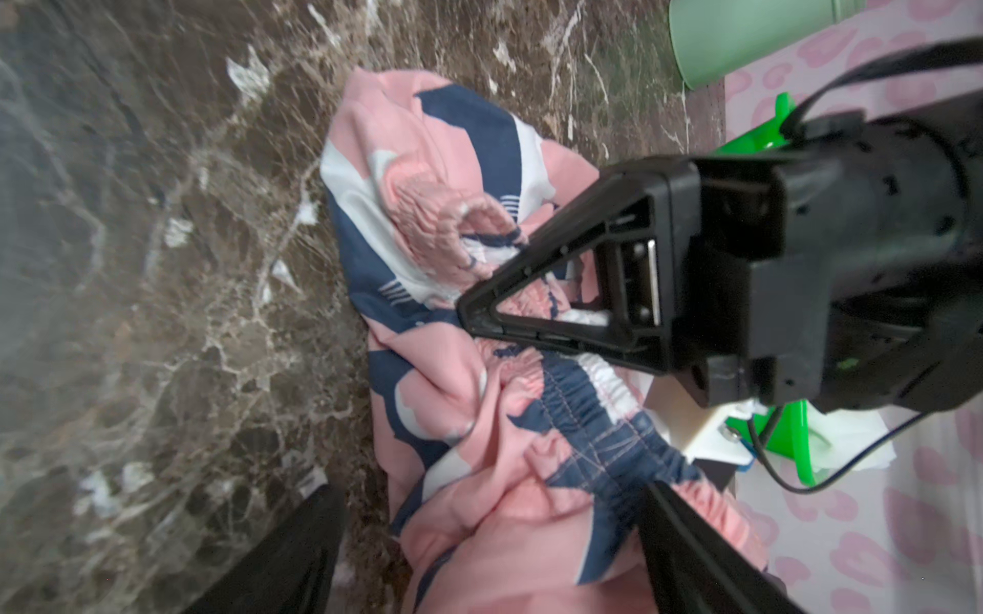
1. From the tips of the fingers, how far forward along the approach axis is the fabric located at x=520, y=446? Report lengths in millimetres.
15
